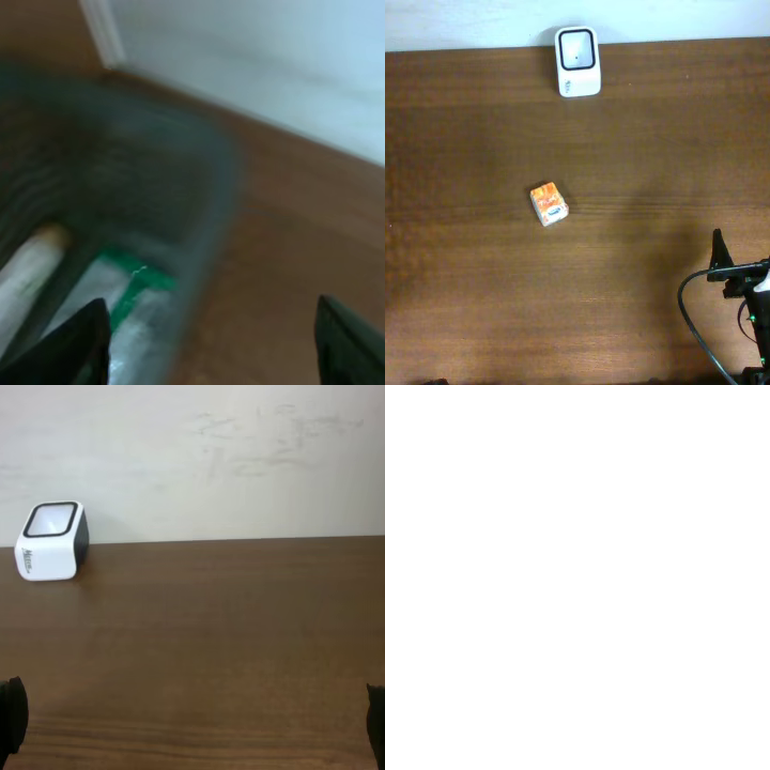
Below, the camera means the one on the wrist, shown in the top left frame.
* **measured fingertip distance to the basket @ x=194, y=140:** 19.0 centimeters
